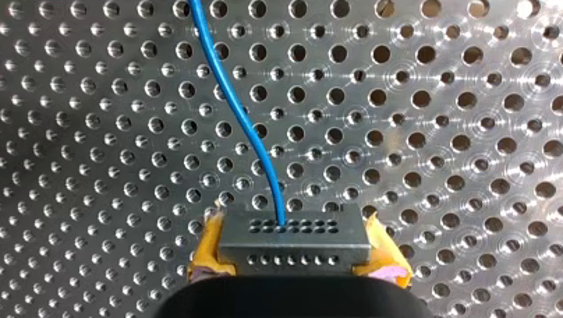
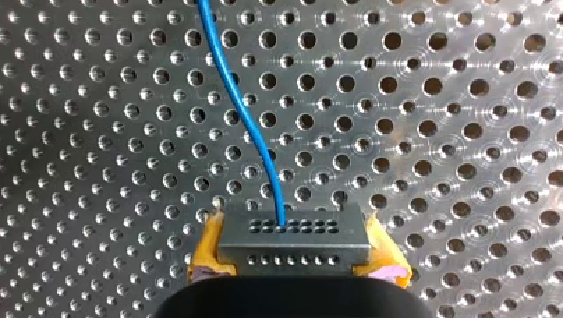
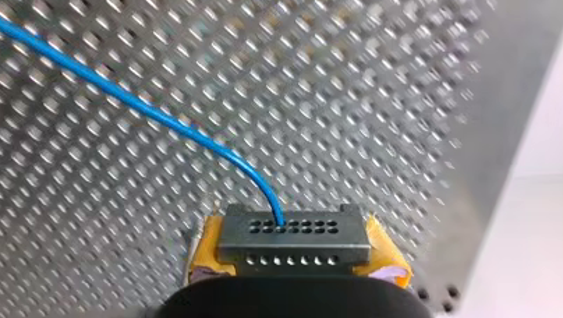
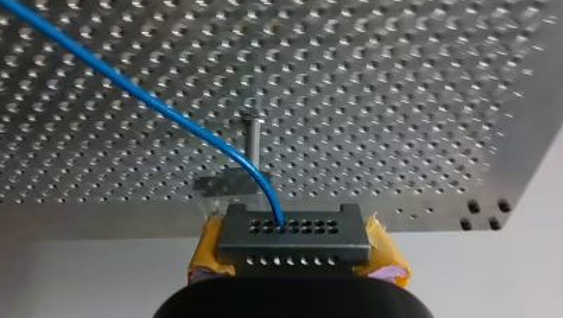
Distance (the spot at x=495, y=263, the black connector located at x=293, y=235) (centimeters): 48.1
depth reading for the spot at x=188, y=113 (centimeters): 33.4
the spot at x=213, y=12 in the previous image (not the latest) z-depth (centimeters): 23.4
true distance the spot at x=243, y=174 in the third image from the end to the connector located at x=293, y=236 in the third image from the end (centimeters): 12.2
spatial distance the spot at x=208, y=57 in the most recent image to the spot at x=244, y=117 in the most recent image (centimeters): 5.7
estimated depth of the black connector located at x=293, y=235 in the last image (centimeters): 11.6
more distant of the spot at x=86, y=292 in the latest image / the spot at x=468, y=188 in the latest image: spot at x=86, y=292 in the latest image
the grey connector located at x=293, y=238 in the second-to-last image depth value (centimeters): 11.4
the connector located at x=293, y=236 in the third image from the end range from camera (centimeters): 11.6
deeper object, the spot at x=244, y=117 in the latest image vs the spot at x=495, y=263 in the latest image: spot at x=495, y=263 in the latest image
